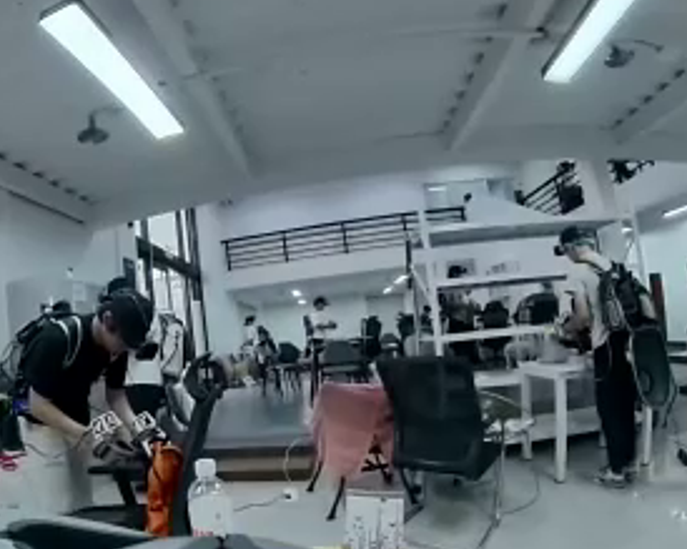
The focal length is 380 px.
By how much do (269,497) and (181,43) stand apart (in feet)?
9.336

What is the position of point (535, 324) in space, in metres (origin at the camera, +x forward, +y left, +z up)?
(3.165, -1.603, -0.363)

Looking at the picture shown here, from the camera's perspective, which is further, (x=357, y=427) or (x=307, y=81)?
(x=307, y=81)

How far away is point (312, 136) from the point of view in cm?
344.0

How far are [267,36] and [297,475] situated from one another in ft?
9.967

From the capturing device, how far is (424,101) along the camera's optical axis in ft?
10.401

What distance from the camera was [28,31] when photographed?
144.9cm

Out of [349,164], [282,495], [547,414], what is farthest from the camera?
[349,164]

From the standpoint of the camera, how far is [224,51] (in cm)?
216.9

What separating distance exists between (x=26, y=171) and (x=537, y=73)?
4.235 m

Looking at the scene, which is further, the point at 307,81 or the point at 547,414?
the point at 547,414

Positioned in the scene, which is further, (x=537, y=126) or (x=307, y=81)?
(x=537, y=126)

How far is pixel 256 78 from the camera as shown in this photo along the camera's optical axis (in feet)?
8.256

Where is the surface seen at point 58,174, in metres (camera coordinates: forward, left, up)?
(2.844, 2.485, 1.048)

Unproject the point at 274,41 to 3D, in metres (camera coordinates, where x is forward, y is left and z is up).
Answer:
(2.205, 0.343, 1.431)

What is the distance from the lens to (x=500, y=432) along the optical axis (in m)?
1.925

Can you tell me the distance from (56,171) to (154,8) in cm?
213.8

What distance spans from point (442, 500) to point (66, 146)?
380.8 centimetres

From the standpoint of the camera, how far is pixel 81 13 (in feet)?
3.903

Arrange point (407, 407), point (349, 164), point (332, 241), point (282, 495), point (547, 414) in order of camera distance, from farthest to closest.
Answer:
point (332, 241), point (349, 164), point (547, 414), point (282, 495), point (407, 407)

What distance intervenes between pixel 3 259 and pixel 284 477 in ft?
9.743

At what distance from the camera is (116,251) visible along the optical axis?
161.70 inches

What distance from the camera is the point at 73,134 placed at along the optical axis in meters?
2.415
